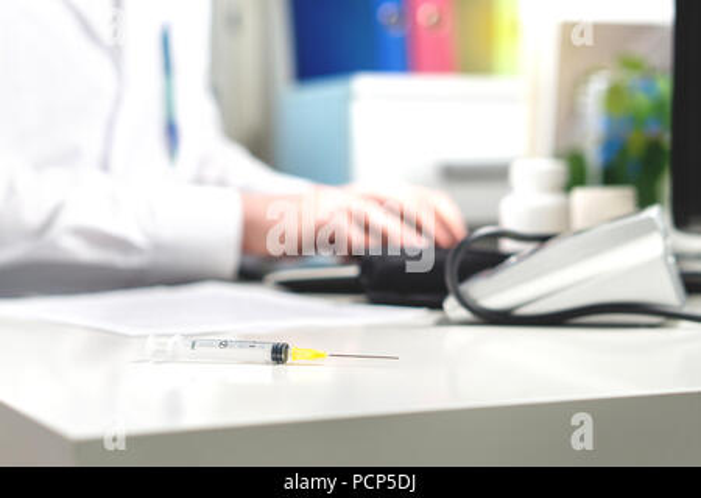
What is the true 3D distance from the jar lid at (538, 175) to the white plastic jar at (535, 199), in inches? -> 0.8 inches
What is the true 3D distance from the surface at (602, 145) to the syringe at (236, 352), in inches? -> 26.0 inches
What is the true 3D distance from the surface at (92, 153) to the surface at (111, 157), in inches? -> 0.9 inches
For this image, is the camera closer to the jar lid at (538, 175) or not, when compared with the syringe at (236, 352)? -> no
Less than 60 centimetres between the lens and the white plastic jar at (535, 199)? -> no
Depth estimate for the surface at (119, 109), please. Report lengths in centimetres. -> 135.0 centimetres
